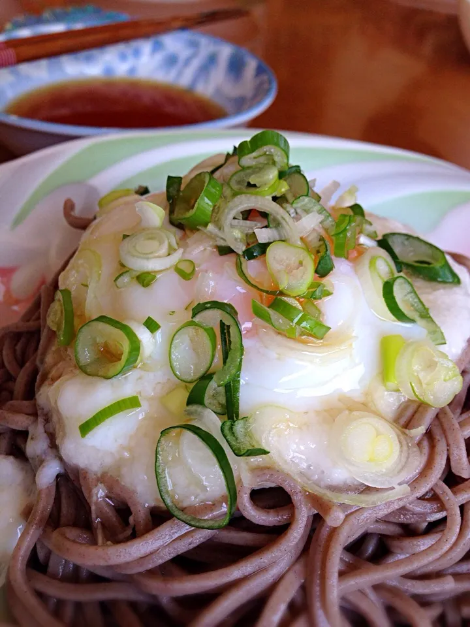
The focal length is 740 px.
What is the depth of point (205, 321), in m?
0.139
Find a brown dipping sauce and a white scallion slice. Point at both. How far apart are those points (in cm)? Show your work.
Brown dipping sauce: pixel (115, 104), depth ≈ 26.6 cm
White scallion slice: pixel (373, 449), depth ≈ 13.8 cm
Offset in the image plane ≈ 12.2 cm
Depth offset = 26.6 − 13.8 = 12.8 cm
Distance = √(offset in the image plane² + depth offset²) = √(12.2² + 12.8²) = 17.7 cm
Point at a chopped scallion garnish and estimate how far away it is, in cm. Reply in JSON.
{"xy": [418, 257], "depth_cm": 17.0}
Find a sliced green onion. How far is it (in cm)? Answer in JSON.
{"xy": [166, 479], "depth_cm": 13.6}
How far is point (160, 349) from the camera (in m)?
0.143
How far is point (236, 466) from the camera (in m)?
0.139
